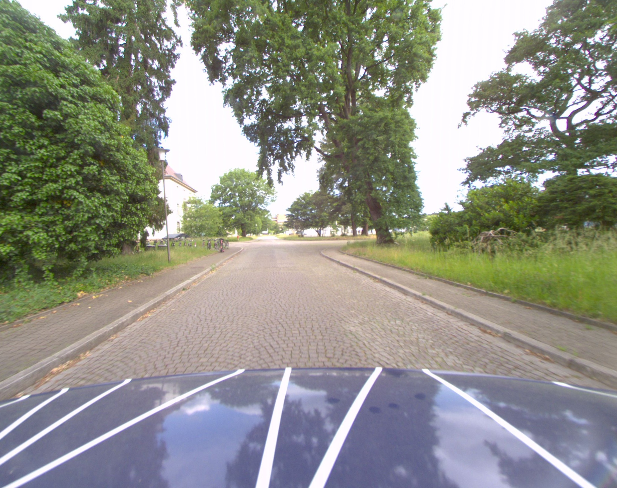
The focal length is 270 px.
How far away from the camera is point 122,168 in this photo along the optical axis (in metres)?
7.00

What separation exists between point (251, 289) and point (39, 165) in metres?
5.63

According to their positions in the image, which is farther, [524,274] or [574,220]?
[574,220]

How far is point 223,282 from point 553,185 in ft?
53.4

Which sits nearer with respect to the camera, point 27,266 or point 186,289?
point 27,266

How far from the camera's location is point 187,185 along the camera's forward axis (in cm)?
5370

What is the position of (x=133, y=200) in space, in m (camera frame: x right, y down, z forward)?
(-5.70, -1.40, 8.20)

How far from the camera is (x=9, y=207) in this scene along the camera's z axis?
4.98 metres

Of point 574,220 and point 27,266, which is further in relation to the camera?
point 574,220

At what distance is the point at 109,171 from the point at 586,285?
1085 centimetres

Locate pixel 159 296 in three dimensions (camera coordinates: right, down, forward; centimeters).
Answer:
(-418, 144, 718)

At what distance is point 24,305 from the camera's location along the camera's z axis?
502 cm

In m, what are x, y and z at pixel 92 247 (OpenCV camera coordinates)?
(-5.33, 0.07, 6.17)

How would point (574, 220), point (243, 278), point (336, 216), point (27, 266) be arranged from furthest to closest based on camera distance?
point (336, 216) > point (574, 220) > point (243, 278) > point (27, 266)

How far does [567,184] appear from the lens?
534 inches

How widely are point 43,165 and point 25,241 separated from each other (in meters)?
1.62

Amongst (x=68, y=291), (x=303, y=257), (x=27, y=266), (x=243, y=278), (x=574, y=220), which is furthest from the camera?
(x=303, y=257)

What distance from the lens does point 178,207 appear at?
50194 millimetres

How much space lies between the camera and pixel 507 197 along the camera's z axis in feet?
42.3

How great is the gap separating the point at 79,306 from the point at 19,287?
4.95 feet

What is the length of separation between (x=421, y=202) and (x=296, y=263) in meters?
14.7

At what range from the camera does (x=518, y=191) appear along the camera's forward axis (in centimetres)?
1269

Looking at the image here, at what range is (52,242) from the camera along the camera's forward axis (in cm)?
570
